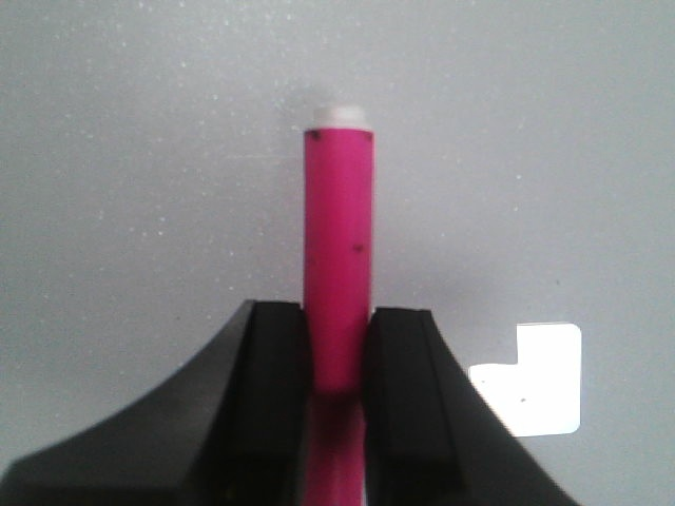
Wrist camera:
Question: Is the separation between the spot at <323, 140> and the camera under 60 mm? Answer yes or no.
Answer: No.

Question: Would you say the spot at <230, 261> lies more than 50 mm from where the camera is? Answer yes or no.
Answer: Yes.

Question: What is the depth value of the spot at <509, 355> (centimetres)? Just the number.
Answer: 12.7

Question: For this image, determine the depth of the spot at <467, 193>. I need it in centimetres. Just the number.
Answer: 12.2

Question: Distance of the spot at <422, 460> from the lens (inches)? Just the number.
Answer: 2.8

